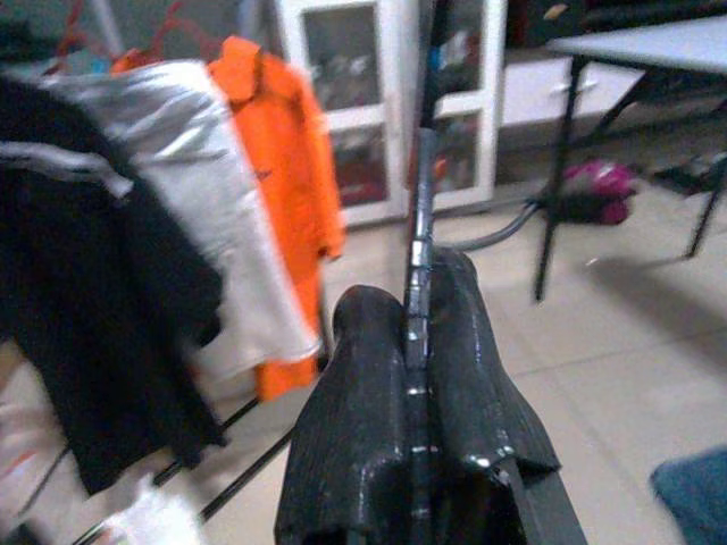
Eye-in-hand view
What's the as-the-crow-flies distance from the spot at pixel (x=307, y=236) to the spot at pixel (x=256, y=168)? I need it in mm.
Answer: 139 mm
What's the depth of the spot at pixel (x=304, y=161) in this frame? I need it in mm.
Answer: It's 688 mm away.
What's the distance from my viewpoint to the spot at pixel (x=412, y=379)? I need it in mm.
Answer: Somewhere near 69 mm.
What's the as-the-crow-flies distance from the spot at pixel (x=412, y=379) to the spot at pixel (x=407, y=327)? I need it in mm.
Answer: Around 9 mm.
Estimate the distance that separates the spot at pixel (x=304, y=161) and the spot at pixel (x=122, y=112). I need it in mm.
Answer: About 249 mm apart.
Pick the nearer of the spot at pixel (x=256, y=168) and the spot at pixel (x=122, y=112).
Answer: That would be the spot at pixel (x=122, y=112).
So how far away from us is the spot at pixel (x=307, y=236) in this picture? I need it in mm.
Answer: About 756 mm from the camera.
